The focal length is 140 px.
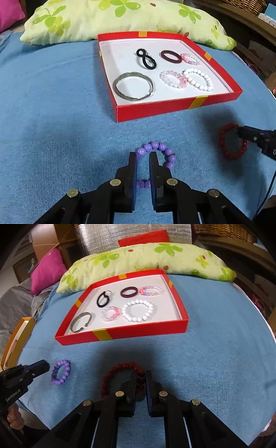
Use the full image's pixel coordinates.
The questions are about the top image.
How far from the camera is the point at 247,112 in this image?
9.13 inches

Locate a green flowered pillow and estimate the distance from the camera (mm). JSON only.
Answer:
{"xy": [108, 16], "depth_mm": 308}

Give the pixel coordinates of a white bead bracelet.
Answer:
[198,79]

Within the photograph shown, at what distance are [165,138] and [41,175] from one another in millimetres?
168

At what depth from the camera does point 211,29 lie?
0.39 metres

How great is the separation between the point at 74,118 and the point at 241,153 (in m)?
0.26

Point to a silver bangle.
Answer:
(133, 89)

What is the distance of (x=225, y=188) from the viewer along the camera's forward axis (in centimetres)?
13.5

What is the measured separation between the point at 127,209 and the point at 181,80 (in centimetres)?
23.2

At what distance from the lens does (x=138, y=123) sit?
7.22 inches

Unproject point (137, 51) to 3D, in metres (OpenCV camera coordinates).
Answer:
(-0.002, -0.134, 0.282)

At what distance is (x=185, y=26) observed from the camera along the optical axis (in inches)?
14.15

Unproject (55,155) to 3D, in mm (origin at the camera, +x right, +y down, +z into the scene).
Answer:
(-103, 52, 141)

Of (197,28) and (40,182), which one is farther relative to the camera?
(197,28)

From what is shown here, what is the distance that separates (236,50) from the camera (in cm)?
72.4

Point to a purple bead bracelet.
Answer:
(163, 149)

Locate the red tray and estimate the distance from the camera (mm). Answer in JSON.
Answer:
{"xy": [163, 109], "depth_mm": 187}

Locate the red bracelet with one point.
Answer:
(229, 153)

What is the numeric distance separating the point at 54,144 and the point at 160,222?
0.523ft

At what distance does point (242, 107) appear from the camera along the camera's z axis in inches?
9.50

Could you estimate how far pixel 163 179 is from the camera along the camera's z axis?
0.270 feet

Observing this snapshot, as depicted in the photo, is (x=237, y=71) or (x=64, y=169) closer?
(x=64, y=169)

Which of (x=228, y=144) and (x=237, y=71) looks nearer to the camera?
(x=228, y=144)
